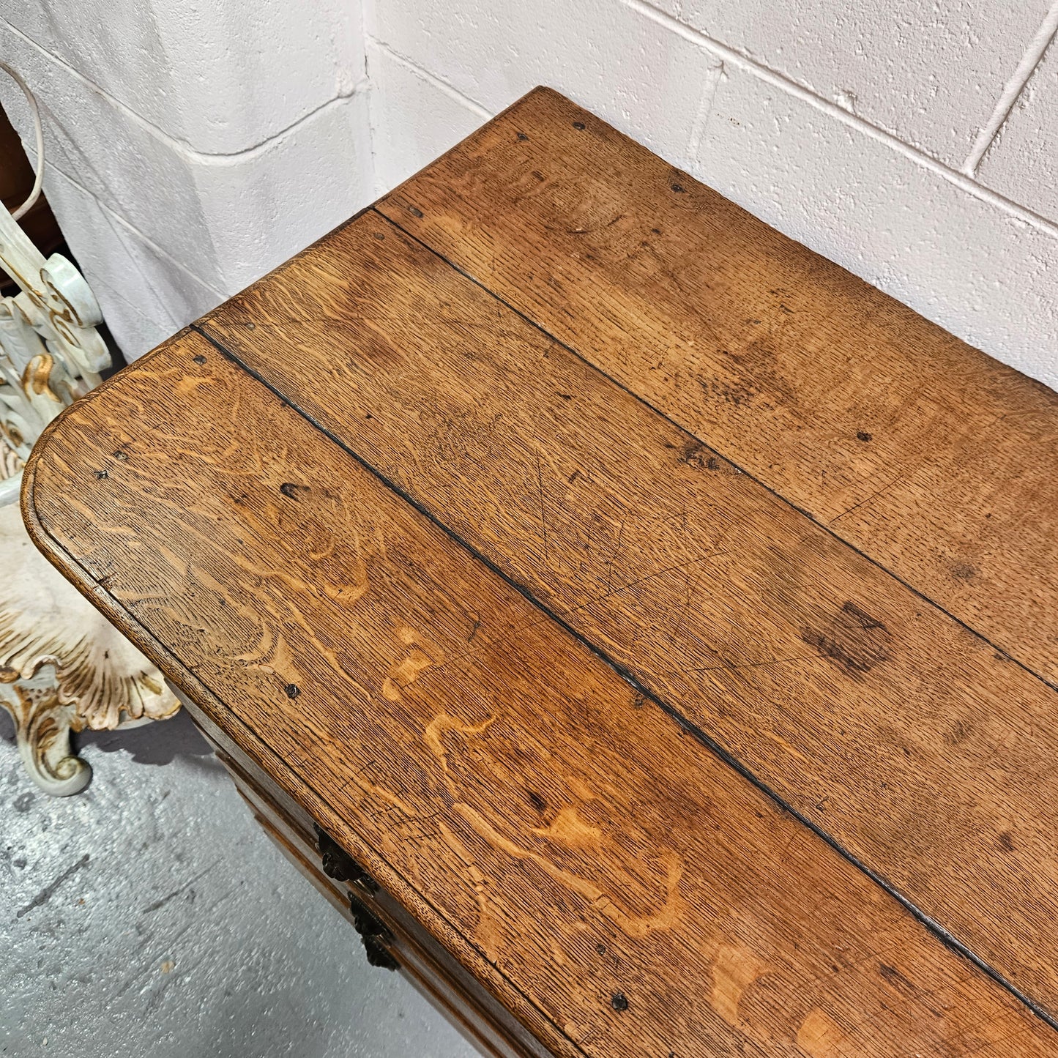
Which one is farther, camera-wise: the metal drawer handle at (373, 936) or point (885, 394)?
the metal drawer handle at (373, 936)
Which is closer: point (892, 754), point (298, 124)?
point (892, 754)
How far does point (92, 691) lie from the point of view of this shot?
901 millimeters
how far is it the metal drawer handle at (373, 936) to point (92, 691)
270 millimeters
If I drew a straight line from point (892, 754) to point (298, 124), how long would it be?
510 millimeters
